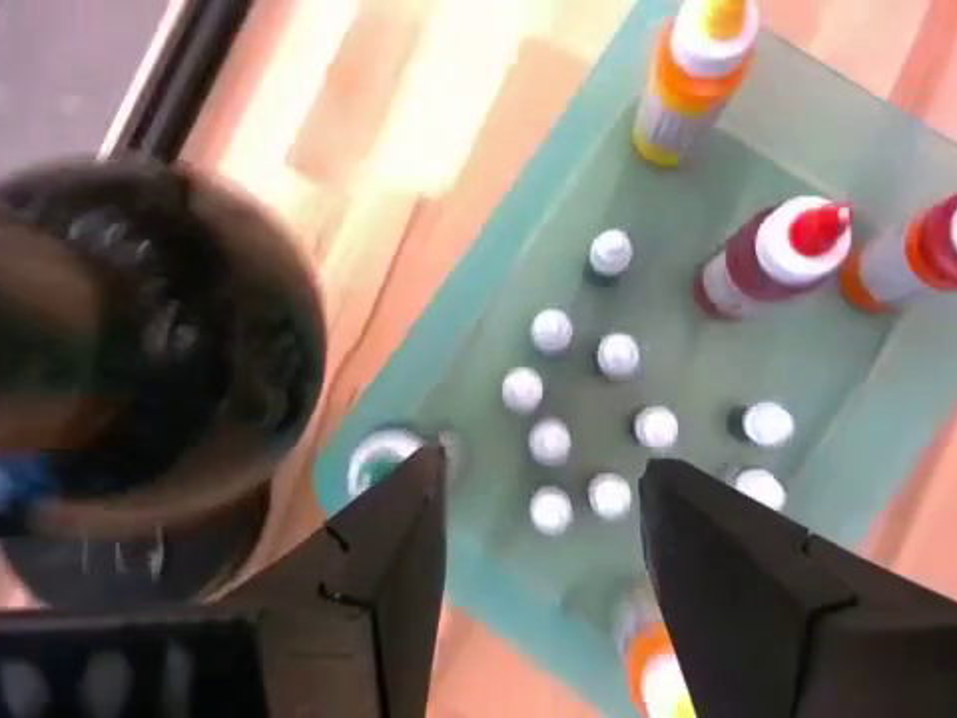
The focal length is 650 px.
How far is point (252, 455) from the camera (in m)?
0.219
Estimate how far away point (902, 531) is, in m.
0.295
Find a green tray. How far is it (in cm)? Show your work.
Position in the image: (870, 375)
Endpoints: (489, 222), (888, 501)
Span in the image = √((888 - 489)² + (501 - 222)²) = 487 px
Real span ≈ 22.9 cm
Distance = focal length · real span / span in the image = 650 · 22.9 / 487 = 30.6 cm
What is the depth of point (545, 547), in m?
0.307
